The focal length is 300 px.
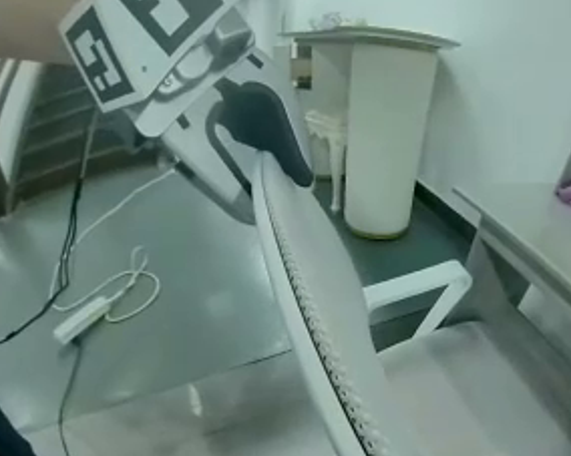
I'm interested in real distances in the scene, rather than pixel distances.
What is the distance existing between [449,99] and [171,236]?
4.436 ft

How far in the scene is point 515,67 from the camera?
839mm

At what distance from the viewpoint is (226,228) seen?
4.744 feet

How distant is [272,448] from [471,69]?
4.873ft

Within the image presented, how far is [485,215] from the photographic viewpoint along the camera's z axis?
0.53 metres

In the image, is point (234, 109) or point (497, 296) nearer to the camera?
point (234, 109)

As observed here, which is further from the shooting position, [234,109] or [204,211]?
[204,211]

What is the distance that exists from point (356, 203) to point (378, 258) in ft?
0.82

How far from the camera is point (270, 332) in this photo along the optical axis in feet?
2.97

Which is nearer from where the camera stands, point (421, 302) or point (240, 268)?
point (421, 302)

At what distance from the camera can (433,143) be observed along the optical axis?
137.9 centimetres

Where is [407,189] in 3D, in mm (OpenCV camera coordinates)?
(474, -172, 1183)

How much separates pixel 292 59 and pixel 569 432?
6.129 feet

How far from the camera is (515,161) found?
2.912 ft

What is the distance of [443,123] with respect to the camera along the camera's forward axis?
50.57 inches

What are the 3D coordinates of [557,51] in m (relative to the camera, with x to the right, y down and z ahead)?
(0.741, -0.627, 0.660)

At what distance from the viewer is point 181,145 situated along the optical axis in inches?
8.31

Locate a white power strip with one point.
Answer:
(87, 314)
